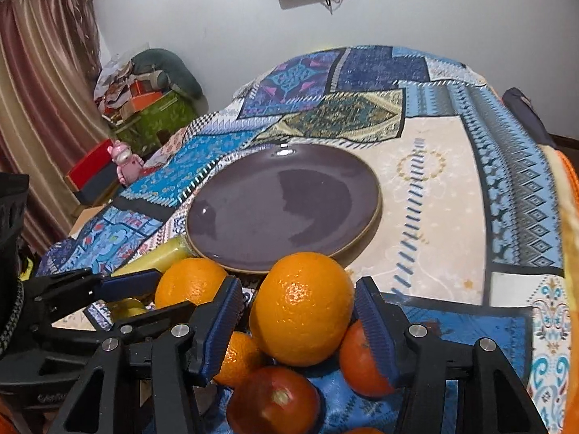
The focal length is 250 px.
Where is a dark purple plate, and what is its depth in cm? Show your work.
Position in the image: (278, 203)
Opposite edges: (186, 231), (378, 182)
Apparent size = √((378 - 186)² + (231 - 182)²) = 198 px
Real size ≈ 19.1 cm
Distance = focal length · real size / apparent size = 250 · 19.1 / 198 = 24.1 cm
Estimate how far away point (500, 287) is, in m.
0.130
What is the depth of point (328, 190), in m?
0.253
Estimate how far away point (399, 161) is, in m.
0.255
